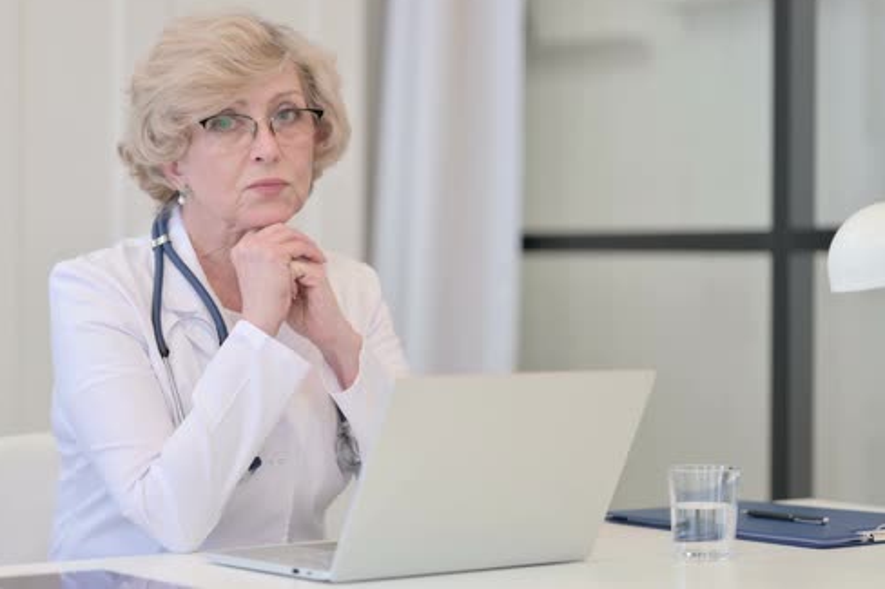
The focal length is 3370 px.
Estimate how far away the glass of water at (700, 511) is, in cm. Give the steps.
Edge pixels: (704, 464), (704, 559)
Physical size parallel to the image plane ≈ 10.7 cm
Size in pixels = 559 − 464 = 95 px
Depth = focal length × physical size / size in pixels = 3370 × 10.7 / 95 = 379.6 cm
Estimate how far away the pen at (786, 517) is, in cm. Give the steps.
Edge pixels: (743, 512), (829, 521)
Physical size parallel to the image plane ≈ 11.5 cm
Size in pixels = √((829 − 743)² + (521 − 512)²) = 86 px
Depth = focal length × physical size / size in pixels = 3370 × 11.5 / 86 = 450.6 cm
